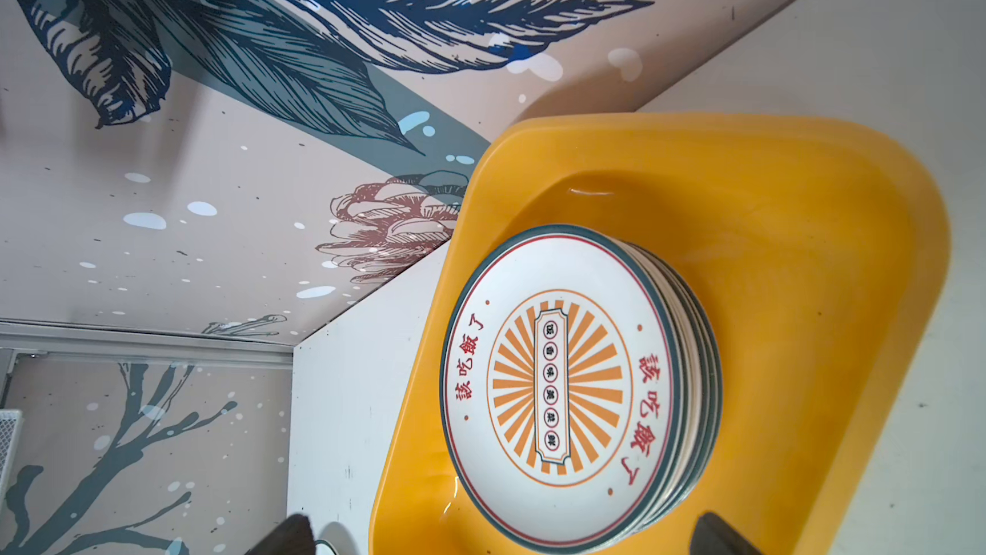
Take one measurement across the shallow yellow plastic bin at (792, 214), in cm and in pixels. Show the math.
True span ≈ 25.2 cm
Edges: (425, 330), (866, 461)
Span in the image = √((866 - 425)² + (461 - 330)²) = 460 px
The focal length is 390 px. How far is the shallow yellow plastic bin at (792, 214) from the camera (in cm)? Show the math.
Depth = focal length · true span / span in the image = 390 · 25.2 / 460 = 21.4 cm
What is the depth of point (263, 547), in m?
0.079
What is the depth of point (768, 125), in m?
0.153
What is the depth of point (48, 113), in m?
0.263
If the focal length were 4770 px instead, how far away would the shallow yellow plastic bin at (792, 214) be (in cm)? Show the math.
Depth = focal length · true span / span in the image = 4770 · 25.2 / 460 = 261.3 cm
